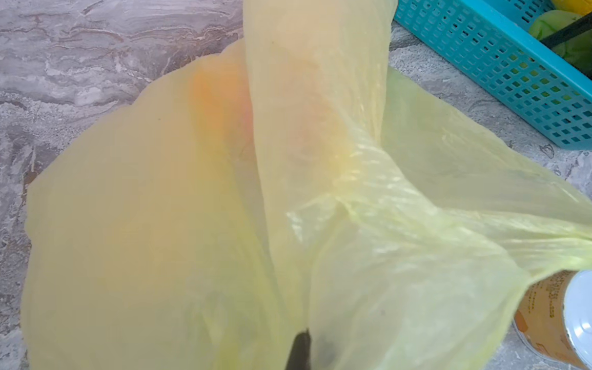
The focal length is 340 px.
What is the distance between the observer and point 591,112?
0.253 m

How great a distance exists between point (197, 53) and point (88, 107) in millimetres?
110

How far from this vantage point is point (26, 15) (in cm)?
34.5

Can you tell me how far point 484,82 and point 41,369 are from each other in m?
0.419

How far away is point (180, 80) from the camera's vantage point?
0.308 m

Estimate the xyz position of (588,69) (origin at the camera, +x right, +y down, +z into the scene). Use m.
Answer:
(0.250, -0.092, 0.274)

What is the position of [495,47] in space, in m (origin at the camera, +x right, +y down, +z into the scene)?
(0.168, -0.108, 0.272)

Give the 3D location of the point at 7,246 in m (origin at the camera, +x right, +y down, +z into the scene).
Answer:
(-0.236, 0.046, 0.303)

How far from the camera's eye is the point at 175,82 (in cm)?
31.0

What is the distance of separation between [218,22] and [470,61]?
0.842 ft

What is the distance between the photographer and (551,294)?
0.861 ft

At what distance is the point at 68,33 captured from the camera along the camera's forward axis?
0.343 metres

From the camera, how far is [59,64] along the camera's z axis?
0.336m

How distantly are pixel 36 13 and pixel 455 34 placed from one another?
0.409m

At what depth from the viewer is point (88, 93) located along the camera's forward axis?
332 millimetres

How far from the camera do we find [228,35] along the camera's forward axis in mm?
350
